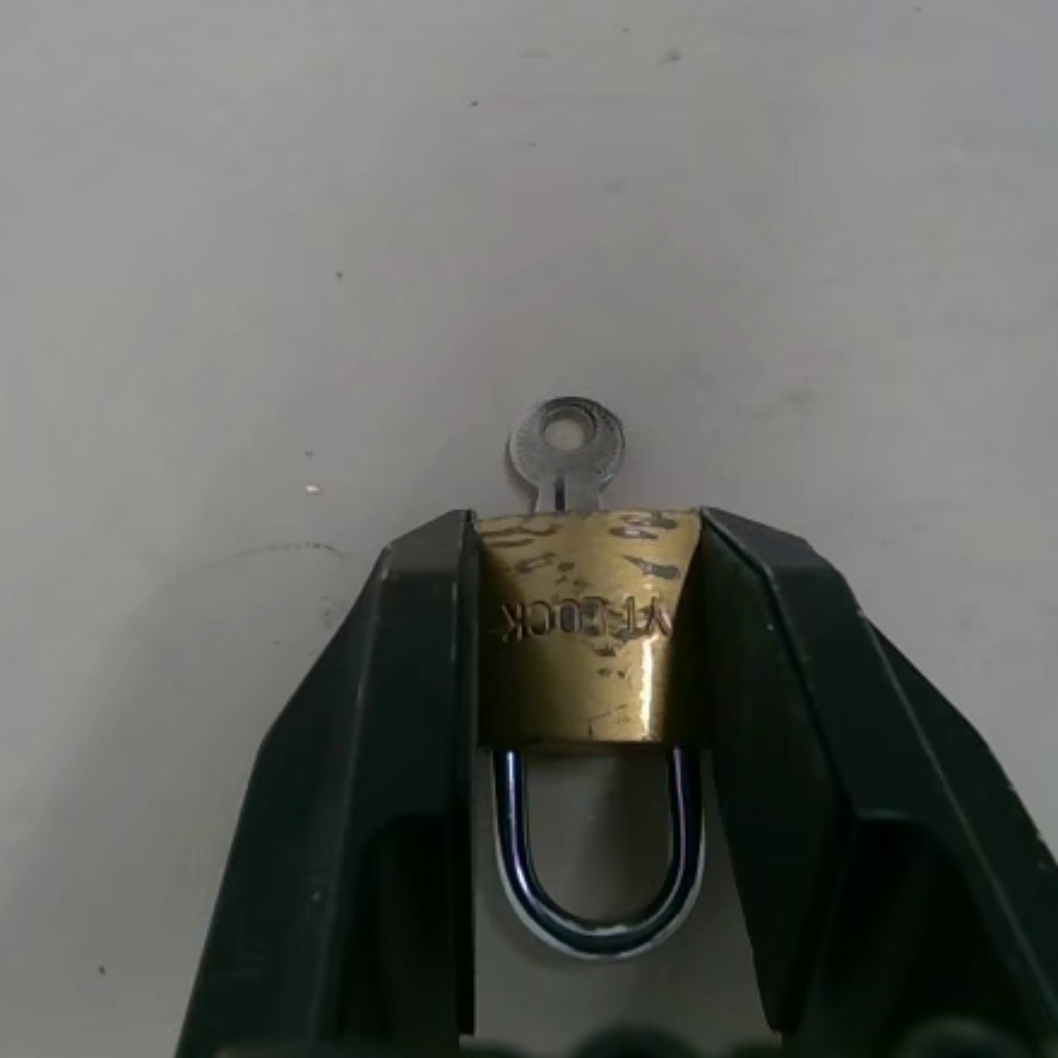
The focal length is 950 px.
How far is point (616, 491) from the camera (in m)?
0.100
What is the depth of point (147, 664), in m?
0.092
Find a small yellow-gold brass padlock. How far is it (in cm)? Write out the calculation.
Pixel: (580, 587)
Opposite edges: (589, 513), (589, 741)
Size in pixels = 741 - 513 = 228 px
Physical size ≈ 2.0 cm
Depth = focal length × physical size / size in pixels = 950 × 2.0 / 228 = 8.3 cm
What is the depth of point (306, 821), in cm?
6.0
